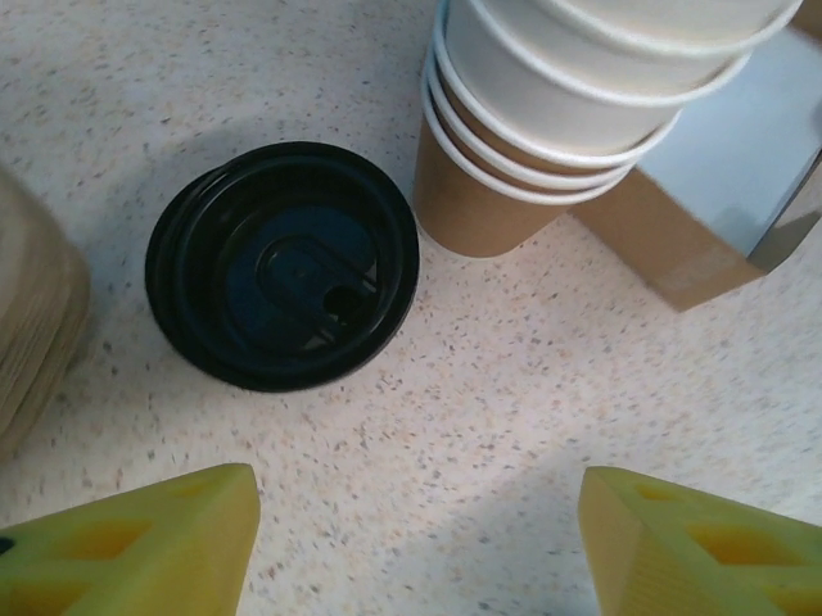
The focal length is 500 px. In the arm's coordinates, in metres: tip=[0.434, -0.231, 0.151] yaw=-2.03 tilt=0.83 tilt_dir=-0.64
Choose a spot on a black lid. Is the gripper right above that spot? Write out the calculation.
Black lid: pixel (284, 257)
Where the gripper would land: (359, 487)
Error right in the picture ≈ -0.037 m
Error up in the picture ≈ 0.081 m
Picture right, in the arm's axes = (cos(yaw), sin(yaw)) = (cos(-2.03), sin(-2.03)) = (-0.443, -0.896)
Picture up, in the arm's axes = (-sin(yaw), cos(yaw)) = (0.896, -0.443)
Move = error right * picture right + error up * picture up = -0.037 * (-0.443, -0.896) + 0.081 * (0.896, -0.443) = (0.089, -0.003) m
New position = tip + move = (0.434, -0.231) + (0.089, -0.003) = (0.523, -0.234) m
Distance to move = sqrt(0.089^2 + (-0.003)^2) = 0.089 m
Lined up (within 0.02 m)? 0.089 >= 0.02, so no
